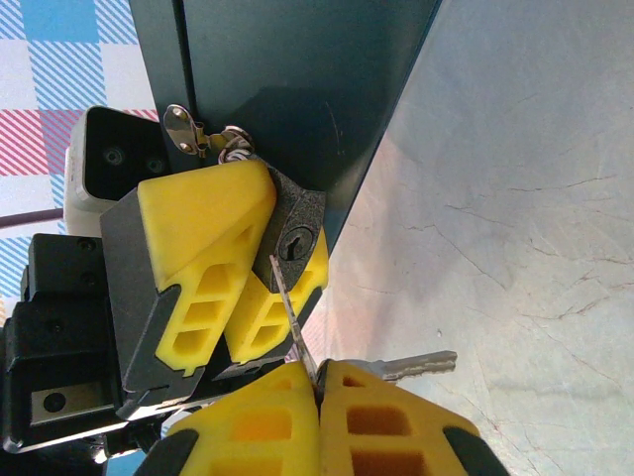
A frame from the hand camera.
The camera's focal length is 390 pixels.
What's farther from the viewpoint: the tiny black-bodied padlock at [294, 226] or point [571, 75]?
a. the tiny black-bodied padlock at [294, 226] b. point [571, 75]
b

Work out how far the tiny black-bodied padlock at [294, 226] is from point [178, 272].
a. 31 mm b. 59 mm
a

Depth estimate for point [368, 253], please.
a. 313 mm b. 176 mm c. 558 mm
a

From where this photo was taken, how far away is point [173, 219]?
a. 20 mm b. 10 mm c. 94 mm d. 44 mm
c

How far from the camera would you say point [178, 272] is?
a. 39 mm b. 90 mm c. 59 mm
b

